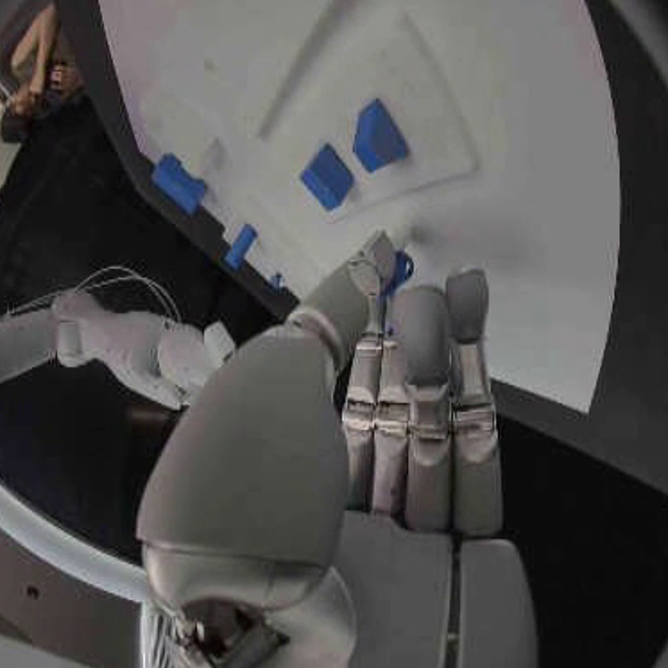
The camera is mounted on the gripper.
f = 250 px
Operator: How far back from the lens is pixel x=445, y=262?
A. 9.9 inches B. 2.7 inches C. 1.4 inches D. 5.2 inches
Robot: D
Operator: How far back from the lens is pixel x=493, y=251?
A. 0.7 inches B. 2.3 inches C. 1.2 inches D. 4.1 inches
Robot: D
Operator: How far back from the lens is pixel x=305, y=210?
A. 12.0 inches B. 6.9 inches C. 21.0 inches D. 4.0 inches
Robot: B
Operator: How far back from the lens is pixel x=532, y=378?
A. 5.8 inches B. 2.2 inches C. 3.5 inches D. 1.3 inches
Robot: A
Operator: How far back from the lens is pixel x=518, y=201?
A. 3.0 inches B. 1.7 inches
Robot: A
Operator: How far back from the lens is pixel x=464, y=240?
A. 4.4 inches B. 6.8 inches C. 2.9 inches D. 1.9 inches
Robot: A
